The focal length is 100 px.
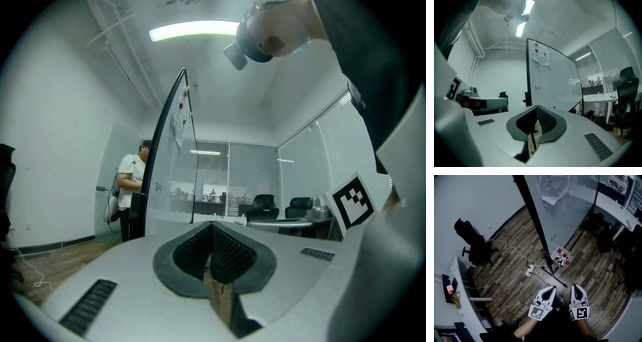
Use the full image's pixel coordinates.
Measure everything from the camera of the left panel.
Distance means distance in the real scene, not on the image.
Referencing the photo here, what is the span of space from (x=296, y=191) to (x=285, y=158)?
0.816m

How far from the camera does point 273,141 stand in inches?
92.12

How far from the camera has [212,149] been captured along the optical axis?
90.14 inches

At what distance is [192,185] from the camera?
42.32 inches

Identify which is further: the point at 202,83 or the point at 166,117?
the point at 202,83

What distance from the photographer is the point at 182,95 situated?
0.410 m

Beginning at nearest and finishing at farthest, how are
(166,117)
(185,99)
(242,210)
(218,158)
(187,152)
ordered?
(166,117), (185,99), (187,152), (242,210), (218,158)

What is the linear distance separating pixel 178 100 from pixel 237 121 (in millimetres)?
2418

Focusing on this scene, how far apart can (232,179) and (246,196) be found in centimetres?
48.8

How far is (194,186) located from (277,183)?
192.5 centimetres

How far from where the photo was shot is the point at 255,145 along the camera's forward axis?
2.318 m

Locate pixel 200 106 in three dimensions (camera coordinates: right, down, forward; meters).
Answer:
(-0.355, -1.801, 2.547)

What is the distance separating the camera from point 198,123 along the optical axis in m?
2.433

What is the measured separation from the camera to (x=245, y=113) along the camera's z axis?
2.511 m

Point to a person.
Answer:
(130,190)

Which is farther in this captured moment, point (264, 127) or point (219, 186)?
point (264, 127)

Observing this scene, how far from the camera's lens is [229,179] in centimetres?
215.5

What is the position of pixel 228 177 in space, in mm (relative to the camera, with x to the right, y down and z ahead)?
(334, 138, 2162)
